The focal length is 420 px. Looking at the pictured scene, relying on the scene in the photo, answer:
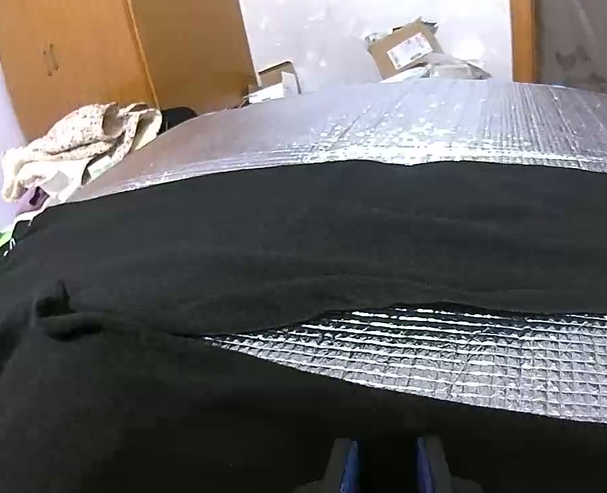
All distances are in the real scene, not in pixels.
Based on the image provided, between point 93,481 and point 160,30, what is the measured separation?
1302mm

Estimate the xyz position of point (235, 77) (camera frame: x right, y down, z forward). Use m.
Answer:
(-0.279, -0.645, 1.486)

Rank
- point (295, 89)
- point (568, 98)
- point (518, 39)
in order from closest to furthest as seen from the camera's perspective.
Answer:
1. point (568, 98)
2. point (518, 39)
3. point (295, 89)

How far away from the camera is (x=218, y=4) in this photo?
52.25 inches

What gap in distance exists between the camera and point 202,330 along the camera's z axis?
0.183 m

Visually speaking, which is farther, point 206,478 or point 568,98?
point 568,98

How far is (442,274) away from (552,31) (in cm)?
159.0

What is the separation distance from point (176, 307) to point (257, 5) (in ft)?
5.147

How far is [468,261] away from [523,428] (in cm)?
8.8

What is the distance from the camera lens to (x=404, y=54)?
1181 mm

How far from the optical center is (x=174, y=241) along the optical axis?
0.263 meters

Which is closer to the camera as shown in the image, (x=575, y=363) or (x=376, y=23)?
(x=575, y=363)

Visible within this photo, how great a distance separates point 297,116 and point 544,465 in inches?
18.18

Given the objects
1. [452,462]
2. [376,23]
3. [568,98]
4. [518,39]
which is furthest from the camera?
[376,23]

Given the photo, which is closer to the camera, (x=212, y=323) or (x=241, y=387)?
(x=241, y=387)

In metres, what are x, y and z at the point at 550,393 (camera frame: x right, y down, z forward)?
(0.081, 0.046, 0.113)

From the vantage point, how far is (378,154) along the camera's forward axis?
0.314 m

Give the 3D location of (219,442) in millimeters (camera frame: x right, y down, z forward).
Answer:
(-32, 65, 132)

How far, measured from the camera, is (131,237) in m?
0.294

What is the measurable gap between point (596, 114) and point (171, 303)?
427 millimetres

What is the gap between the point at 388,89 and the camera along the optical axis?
0.530m

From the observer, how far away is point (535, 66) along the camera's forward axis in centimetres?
120.5

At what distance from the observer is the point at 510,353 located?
13.2 centimetres
